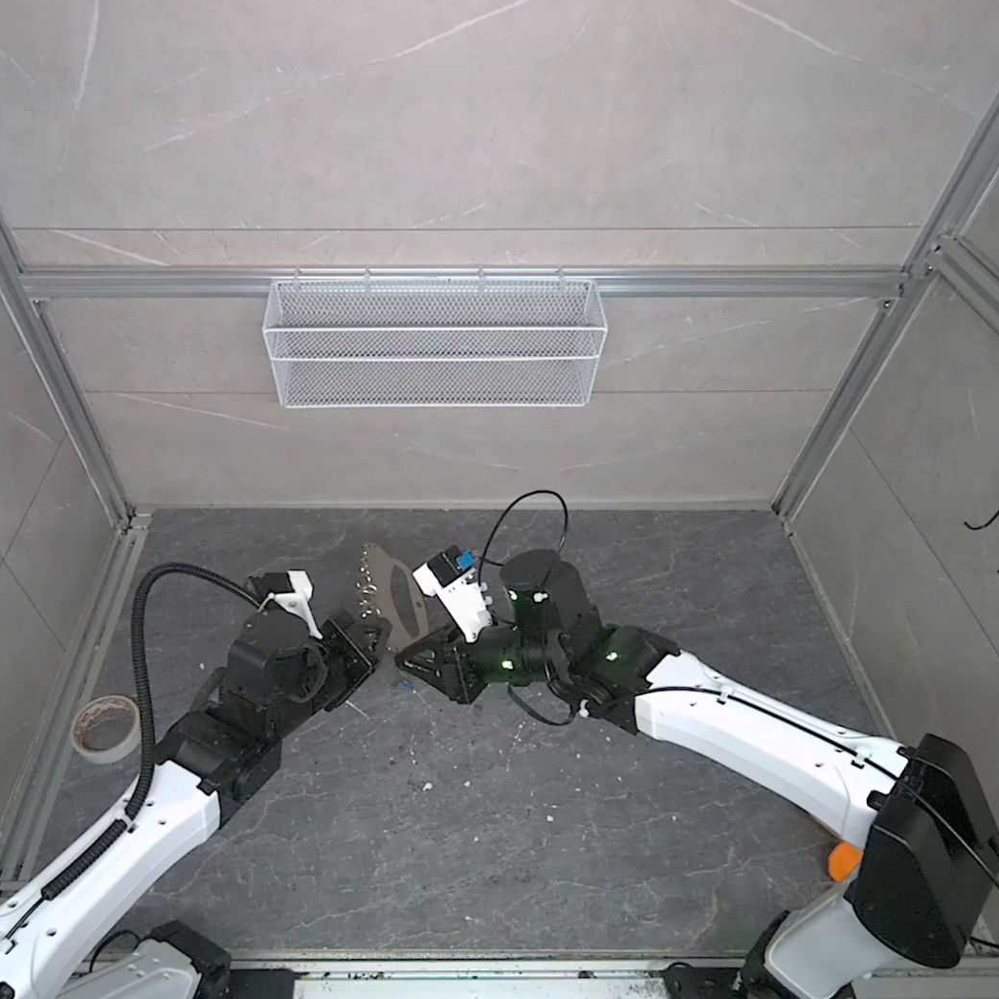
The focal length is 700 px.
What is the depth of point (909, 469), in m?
0.97
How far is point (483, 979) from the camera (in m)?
0.78
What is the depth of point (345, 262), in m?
0.93
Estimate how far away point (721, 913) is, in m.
0.82
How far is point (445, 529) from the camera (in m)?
1.20
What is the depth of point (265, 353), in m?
0.88
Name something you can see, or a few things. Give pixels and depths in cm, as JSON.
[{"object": "white wire mesh basket", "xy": [505, 350], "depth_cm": 89.7}]
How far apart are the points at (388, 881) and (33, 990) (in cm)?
48.3
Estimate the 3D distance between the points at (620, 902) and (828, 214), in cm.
89.3
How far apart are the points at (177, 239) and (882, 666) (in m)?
1.17
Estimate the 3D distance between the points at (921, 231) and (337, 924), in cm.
112.6
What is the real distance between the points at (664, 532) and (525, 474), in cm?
25.9
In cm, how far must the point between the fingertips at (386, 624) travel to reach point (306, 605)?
10.2
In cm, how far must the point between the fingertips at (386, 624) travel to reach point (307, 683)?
17.7
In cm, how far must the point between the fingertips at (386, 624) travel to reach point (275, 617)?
19.6
